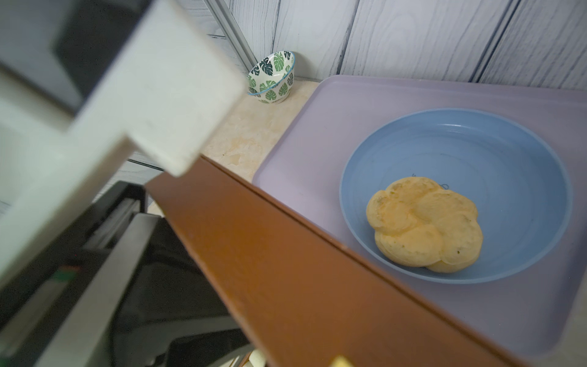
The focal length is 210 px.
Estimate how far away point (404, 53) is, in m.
0.302
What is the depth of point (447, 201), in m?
0.193
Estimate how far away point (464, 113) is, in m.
0.238
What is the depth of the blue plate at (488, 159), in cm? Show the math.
Physical size ≈ 18.6 cm
Opposite edges: (451, 283), (459, 109)
Size in the image = √((459 - 451)² + (283 - 109)²) = 174 px
Distance = focal length · physical size / size in the image = 210 · 18.6 / 174 = 22.4 cm
